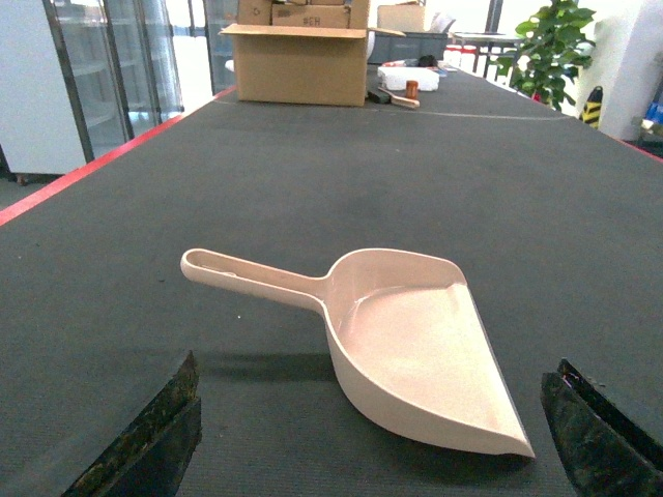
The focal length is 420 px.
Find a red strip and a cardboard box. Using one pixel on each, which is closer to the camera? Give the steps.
Red strip: at (77, 175), depth ≈ 77.1 cm
Cardboard box: at (307, 16), depth ≈ 135.4 cm
Comparison: 77.1 < 135.4
Closer to the camera: red strip
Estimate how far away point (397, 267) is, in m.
0.475
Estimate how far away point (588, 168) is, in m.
0.878
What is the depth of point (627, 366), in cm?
37.7
